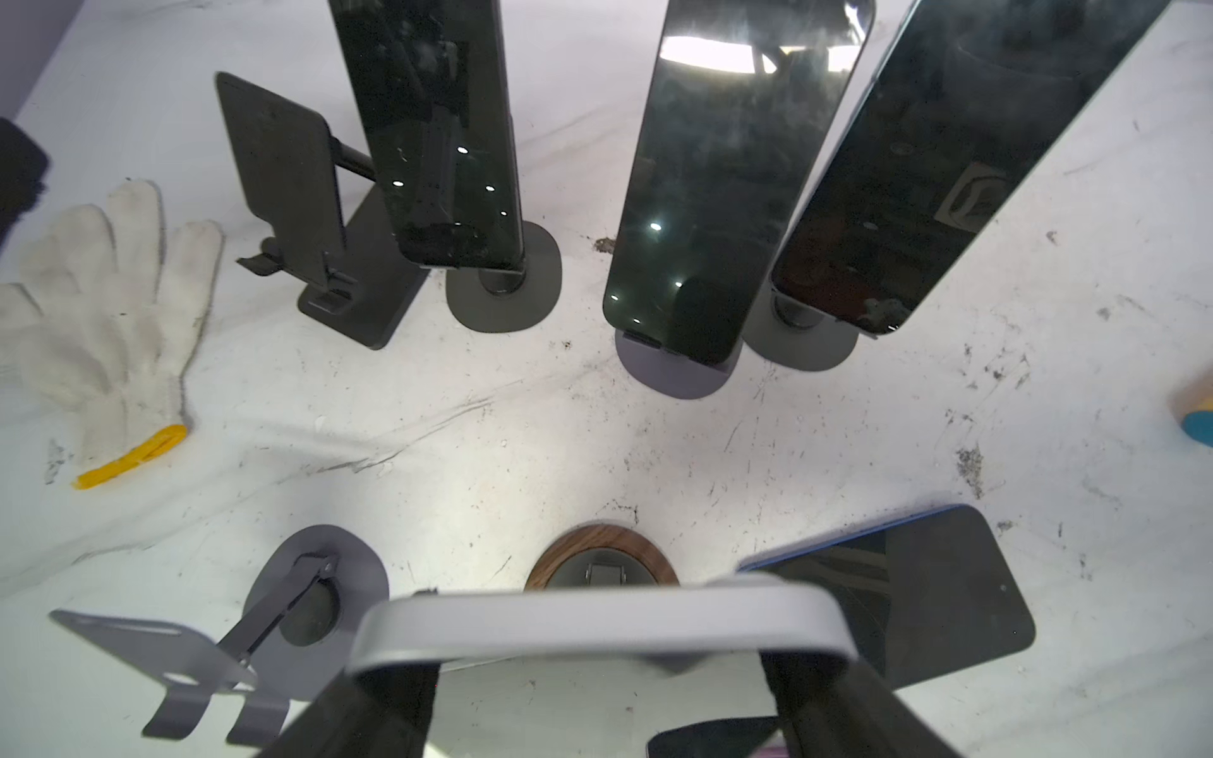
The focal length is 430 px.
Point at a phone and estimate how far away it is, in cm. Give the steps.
Position in the image: (992, 72)
Endpoints: (881, 70), (1019, 184)
Size in the image = √((1019 - 881)² + (184 - 70)²) = 179 px
Physical size ≈ 7.2 cm
Distance from the camera = focal length × physical size / size in the image = 430 × 7.2 / 179 = 17.3 cm
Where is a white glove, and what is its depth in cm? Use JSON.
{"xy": [103, 343], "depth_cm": 29.1}
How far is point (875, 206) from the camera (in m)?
0.19
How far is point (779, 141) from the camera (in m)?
0.17
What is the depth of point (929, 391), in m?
0.27
